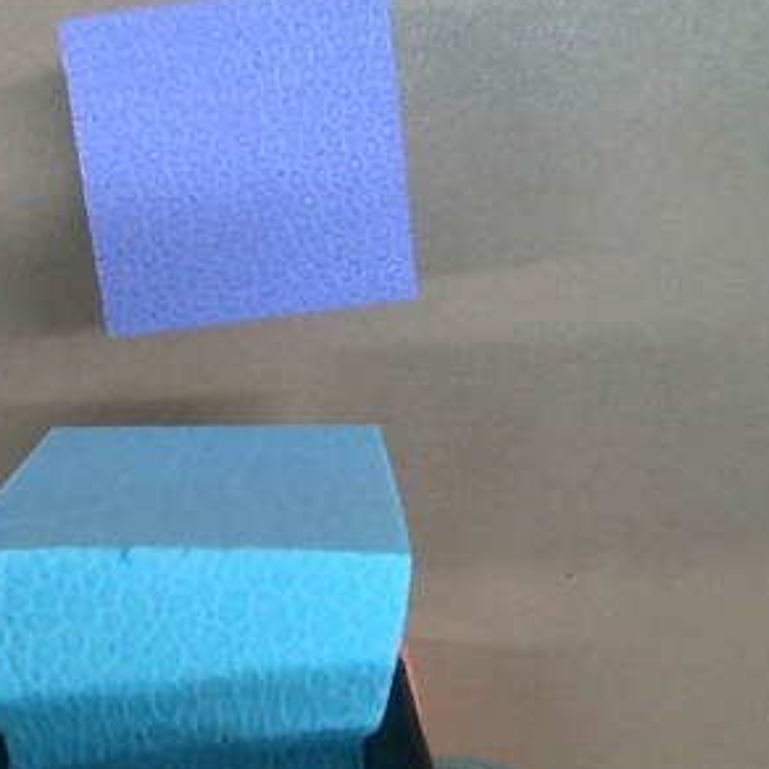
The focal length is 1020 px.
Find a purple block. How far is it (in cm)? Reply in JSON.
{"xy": [235, 117], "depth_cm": 17.8}
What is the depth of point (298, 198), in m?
0.180
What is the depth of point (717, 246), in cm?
24.2
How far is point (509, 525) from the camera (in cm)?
25.9
